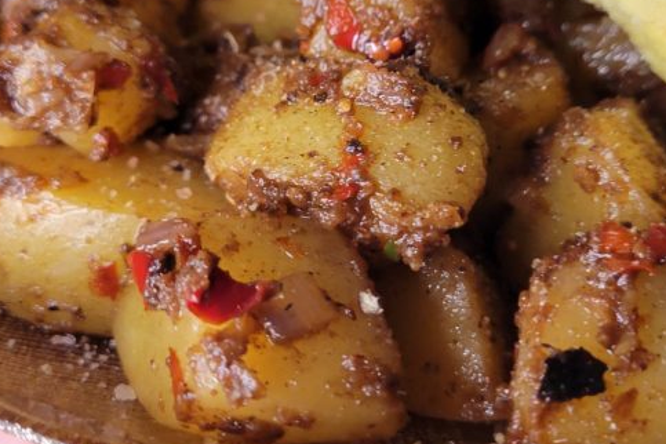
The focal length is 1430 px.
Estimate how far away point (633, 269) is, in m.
0.22
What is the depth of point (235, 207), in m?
0.23
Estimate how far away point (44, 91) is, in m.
0.24
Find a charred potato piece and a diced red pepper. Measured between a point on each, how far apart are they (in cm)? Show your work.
Charred potato piece: pixel (258, 334), depth ≈ 21.6 cm
Diced red pepper: pixel (226, 298), depth ≈ 21.7 cm
Difference in the image plane ≈ 0.7 cm
Depth difference = 21.7 - 21.6 = 0.1 cm
Distance = √(difference in the image plane² + depth difference²) = √(0.7² + 0.1²) = 0.7 cm
